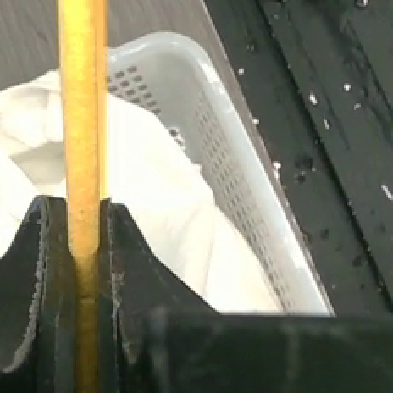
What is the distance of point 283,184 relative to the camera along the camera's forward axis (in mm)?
569

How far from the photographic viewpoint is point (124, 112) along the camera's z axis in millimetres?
465

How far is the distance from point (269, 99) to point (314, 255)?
134 mm

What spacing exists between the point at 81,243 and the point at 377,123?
476 millimetres

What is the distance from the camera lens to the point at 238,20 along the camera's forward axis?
58.7cm

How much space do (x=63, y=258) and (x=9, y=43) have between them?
539 millimetres

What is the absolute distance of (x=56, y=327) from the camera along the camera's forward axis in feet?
0.272

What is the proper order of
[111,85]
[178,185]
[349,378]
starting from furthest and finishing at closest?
[111,85] → [178,185] → [349,378]

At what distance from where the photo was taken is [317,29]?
0.566 metres

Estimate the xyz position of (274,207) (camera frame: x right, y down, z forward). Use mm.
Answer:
(49, 6, 445)

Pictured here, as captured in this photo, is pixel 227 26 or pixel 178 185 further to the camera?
pixel 227 26

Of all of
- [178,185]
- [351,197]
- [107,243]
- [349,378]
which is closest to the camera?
[349,378]

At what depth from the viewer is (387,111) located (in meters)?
0.552

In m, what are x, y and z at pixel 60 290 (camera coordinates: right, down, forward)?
(-0.020, 0.014, 0.098)

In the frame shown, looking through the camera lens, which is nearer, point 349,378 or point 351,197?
point 349,378

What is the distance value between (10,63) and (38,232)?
1.700ft

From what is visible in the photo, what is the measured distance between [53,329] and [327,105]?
0.501 m

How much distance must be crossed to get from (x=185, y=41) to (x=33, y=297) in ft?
1.313

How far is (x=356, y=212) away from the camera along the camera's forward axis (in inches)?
21.54

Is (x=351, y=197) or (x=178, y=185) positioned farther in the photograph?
(x=351, y=197)

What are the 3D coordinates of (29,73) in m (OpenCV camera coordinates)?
(-0.154, -0.113, 0.595)

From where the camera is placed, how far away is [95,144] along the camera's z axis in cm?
10.3

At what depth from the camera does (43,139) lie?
0.478 m
